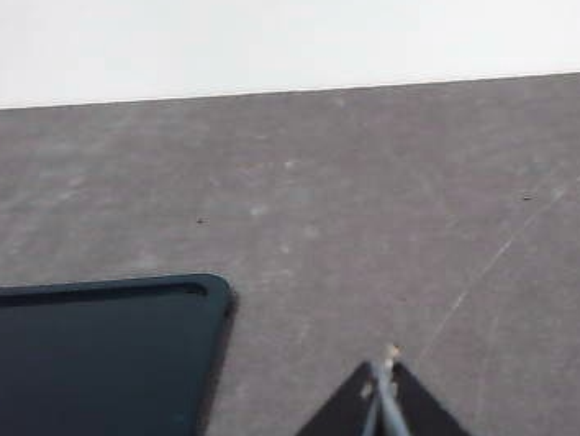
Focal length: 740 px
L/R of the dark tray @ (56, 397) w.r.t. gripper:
Left.
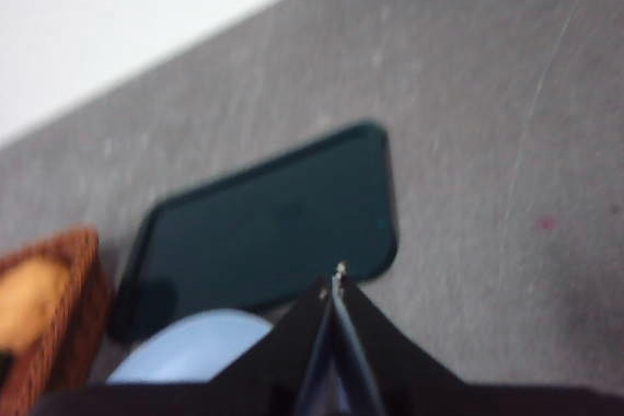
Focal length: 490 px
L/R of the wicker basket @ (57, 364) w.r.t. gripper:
Left.
